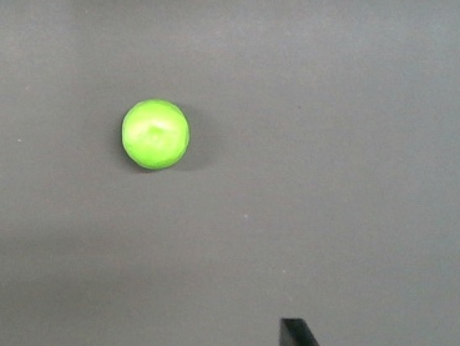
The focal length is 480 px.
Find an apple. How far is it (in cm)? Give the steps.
Position in the image: (157, 134)
Opposite edges: (155, 99), (155, 170)
Size in pixels = 170 − 99 = 71 px
Real size ≈ 7.8 cm
Distance = focal length × real size / size in pixels = 480 × 7.8 / 71 = 52.7 cm
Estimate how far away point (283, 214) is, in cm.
60.0
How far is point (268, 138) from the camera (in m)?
0.587
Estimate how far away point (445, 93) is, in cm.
57.5
